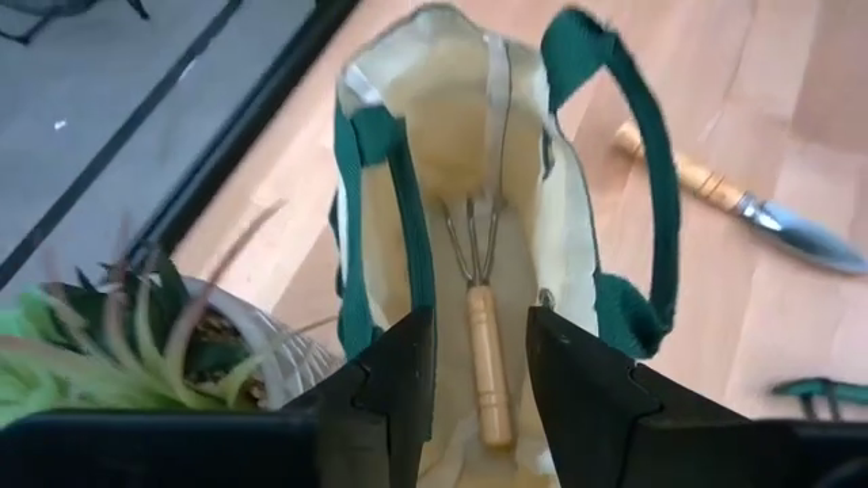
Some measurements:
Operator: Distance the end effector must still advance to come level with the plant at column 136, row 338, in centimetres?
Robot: 2.2
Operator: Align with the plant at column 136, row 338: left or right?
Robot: left
